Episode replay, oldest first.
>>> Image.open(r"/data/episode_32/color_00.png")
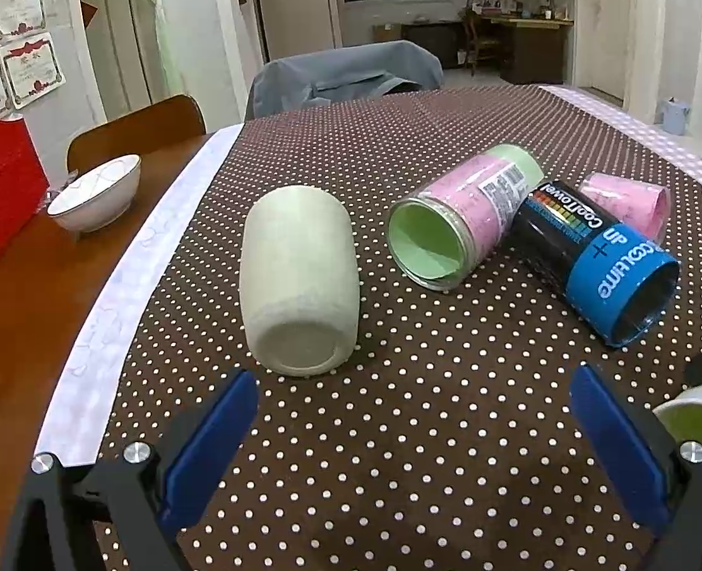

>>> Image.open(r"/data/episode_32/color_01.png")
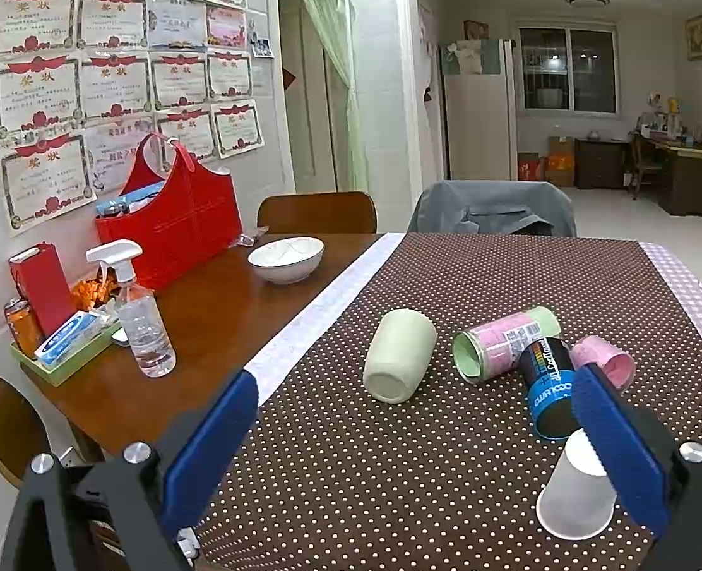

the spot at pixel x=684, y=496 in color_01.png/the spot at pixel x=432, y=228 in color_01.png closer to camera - The spot at pixel x=684, y=496 in color_01.png.
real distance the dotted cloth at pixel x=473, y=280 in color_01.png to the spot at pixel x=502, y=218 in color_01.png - 19 in.
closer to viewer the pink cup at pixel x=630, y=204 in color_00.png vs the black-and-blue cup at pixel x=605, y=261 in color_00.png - The black-and-blue cup.
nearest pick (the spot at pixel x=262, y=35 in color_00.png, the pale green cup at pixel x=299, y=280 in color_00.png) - The pale green cup at pixel x=299, y=280 in color_00.png.
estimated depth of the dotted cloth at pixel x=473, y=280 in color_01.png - 28 in.
